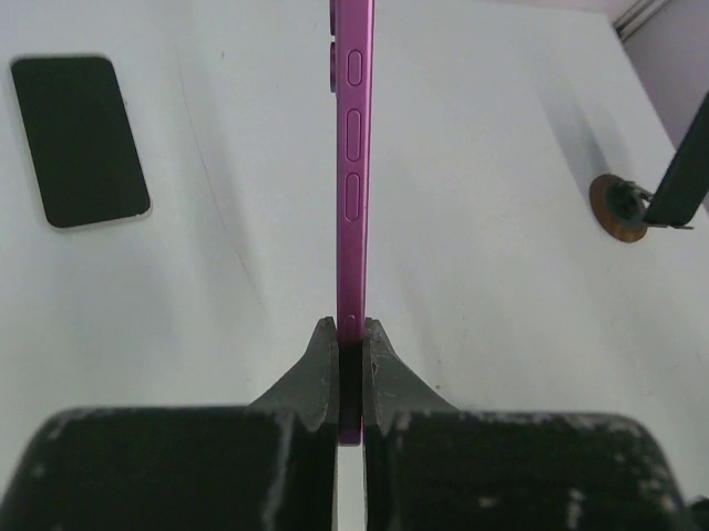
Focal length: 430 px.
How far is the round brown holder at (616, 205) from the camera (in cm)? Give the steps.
Real size ≈ 9.3 cm
Opposite edges: (596, 178), (640, 239)
Size in pixels = √((640 − 596)² + (239 − 178)²) = 75 px
Depth = focal length × real size ÷ size in pixels = 430 × 9.3 ÷ 75 = 53.3 cm
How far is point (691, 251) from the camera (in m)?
0.577
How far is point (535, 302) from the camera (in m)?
0.448
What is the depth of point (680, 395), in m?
0.484
